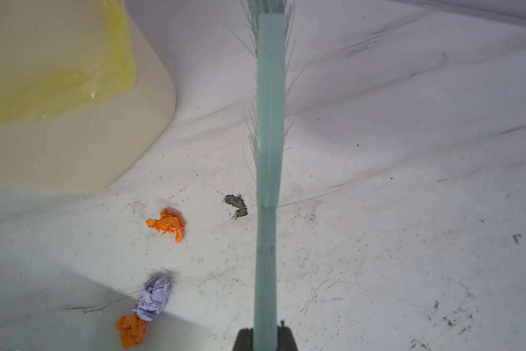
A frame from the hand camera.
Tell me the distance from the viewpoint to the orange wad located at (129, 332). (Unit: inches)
10.9 inches

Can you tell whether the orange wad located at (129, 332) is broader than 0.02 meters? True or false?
True

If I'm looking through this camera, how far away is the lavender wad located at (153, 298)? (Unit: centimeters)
28.2 centimeters

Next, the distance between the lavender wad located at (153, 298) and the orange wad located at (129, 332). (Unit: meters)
0.043 meters

